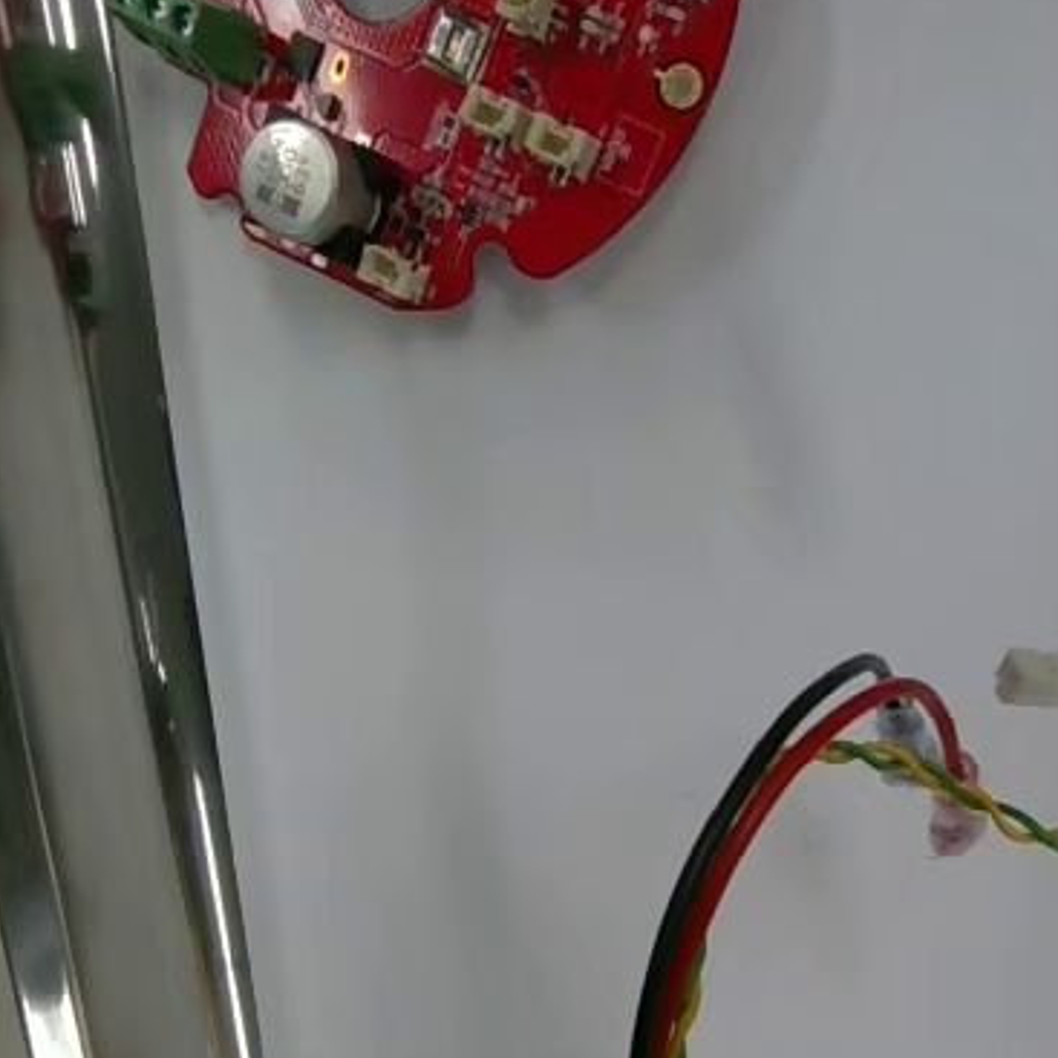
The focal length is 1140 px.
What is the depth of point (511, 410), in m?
0.187
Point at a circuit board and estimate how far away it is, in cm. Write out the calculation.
Pixel: (557, 67)
Edges: (128, 31), (733, 31)
Span in pixels = 733 - 128 = 605 px
Physical span ~ 8.9 cm
Distance from the camera = focal length * physical span / span in pixels = 1140 * 8.9 / 605 = 16.8 cm
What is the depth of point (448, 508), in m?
0.191
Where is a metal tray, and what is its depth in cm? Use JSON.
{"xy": [119, 906], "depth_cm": 19.1}
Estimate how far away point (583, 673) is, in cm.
19.6
